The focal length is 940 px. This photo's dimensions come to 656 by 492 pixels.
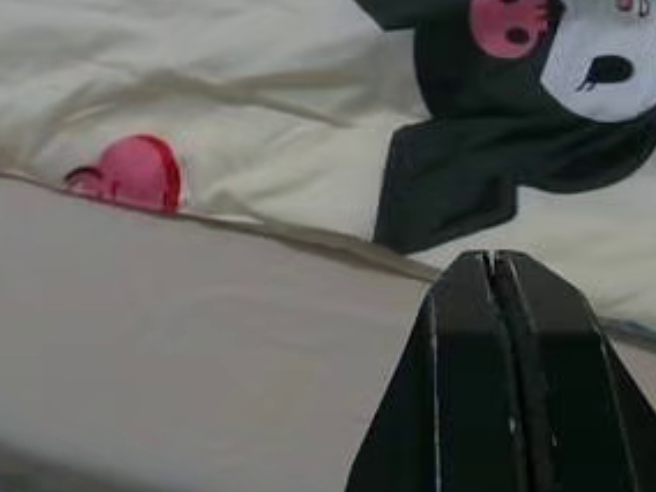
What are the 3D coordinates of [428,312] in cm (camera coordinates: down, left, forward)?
(0.7, -1.0, 9.1)

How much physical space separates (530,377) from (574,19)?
0.385 meters

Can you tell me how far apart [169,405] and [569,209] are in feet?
0.653

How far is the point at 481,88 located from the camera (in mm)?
444

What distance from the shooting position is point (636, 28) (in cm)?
43.2

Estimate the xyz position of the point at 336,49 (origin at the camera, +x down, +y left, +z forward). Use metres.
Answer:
(-0.092, -0.004, 0.449)

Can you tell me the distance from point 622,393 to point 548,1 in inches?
15.03

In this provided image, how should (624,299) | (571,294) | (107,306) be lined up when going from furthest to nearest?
(107,306)
(624,299)
(571,294)

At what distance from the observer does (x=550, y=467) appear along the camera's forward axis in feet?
0.241

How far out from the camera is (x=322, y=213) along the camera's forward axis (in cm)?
44.5

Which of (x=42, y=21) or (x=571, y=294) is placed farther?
(x=42, y=21)

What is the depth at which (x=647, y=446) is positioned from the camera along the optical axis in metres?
0.078

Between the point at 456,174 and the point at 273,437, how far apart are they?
0.142 metres

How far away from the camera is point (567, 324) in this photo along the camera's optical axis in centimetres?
8.8

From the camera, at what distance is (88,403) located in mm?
454

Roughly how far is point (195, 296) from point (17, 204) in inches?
4.60

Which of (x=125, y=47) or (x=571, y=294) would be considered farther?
(x=125, y=47)

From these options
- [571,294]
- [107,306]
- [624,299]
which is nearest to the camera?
[571,294]

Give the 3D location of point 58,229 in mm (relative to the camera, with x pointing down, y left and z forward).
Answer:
(-8, 134, 496)

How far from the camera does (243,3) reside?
47.4cm

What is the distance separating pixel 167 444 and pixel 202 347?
45 mm

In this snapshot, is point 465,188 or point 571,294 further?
point 465,188

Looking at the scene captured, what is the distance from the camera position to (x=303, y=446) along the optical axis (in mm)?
420
